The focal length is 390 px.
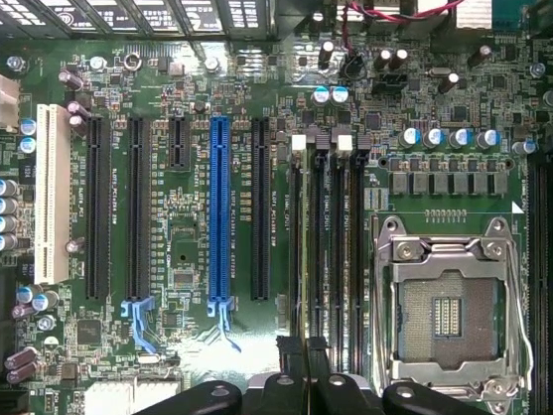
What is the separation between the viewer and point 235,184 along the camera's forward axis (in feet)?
0.658

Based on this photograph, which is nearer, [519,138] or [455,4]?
[455,4]

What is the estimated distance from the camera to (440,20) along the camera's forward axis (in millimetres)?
181

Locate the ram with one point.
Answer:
(305, 249)

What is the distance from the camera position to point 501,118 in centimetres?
20.2

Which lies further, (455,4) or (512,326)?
(512,326)

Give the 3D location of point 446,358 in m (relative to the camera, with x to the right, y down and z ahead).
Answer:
(0.087, 0.077, 0.197)

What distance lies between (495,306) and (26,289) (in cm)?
23.6

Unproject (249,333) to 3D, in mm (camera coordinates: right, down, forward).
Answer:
(-14, 64, 200)

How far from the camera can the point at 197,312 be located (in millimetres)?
200

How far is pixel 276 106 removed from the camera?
201 millimetres

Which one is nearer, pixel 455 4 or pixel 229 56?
pixel 455 4

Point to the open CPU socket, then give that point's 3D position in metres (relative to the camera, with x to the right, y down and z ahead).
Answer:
[450,304], at (0.089, 0.050, 0.198)

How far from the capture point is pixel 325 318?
198 mm

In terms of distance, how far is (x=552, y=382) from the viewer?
19.8cm

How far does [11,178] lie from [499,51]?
262 mm

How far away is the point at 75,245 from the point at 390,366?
0.167 meters

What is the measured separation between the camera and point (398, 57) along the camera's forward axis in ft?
0.624

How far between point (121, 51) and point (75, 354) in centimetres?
15.7
